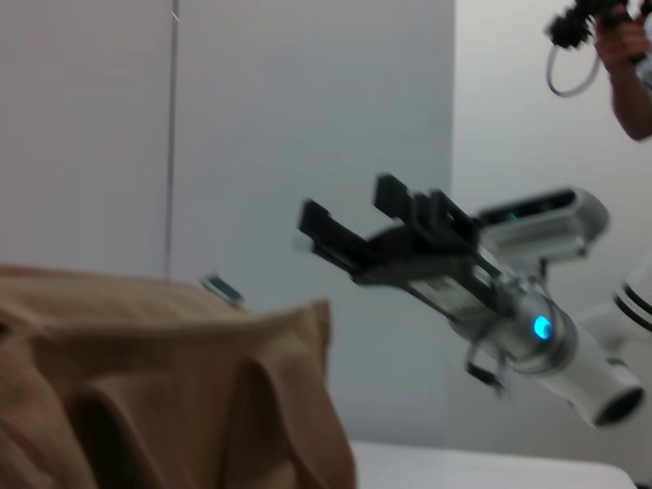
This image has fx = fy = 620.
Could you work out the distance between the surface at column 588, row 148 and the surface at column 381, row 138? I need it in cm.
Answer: 98.9 centimeters
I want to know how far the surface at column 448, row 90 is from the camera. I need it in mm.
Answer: 909 millimeters
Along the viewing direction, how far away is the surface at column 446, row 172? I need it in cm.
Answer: 90.8 centimeters
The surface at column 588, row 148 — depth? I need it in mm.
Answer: 1687 millimeters
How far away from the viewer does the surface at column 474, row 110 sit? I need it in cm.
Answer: 176.9 centimeters
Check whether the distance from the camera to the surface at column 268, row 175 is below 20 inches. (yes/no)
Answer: no
